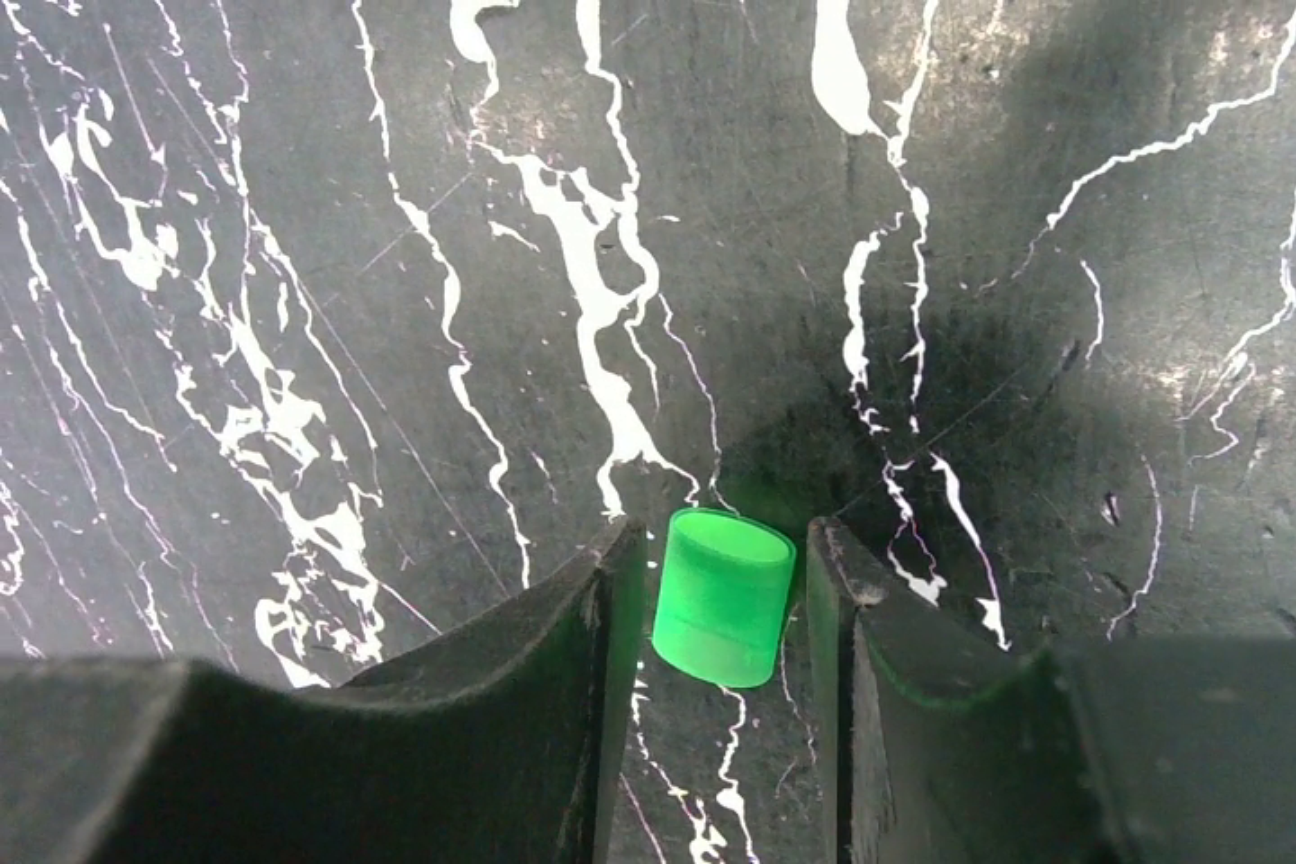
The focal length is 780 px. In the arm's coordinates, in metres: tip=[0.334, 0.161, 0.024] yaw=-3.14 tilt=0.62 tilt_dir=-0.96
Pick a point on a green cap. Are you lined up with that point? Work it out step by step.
Green cap: at (728, 562)
Spot straight below the gripper: (732, 522)
Error right in the picture ≈ 0.001 m
Error up in the picture ≈ -0.007 m
Picture right, in the arm's axes = (cos(yaw), sin(yaw)) = (cos(-3.14), sin(-3.14)) = (-1.000, -0.002)
Picture up, in the arm's axes = (-sin(yaw), cos(yaw)) = (0.002, -1.000)
Move = error right × picture right + error up × picture up = 0.001 × (-1.000, -0.002) + (-0.007) × (0.002, -1.000) = (-0.001, 0.007) m
Goal = tip + move = (0.334, 0.161) + (-0.001, 0.007) = (0.333, 0.168) m
Length of the move = √((-0.001)² + 0.007²) = 0.007 m
Lined up (within 0.02 m)? 0.007 < 0.02, so yes
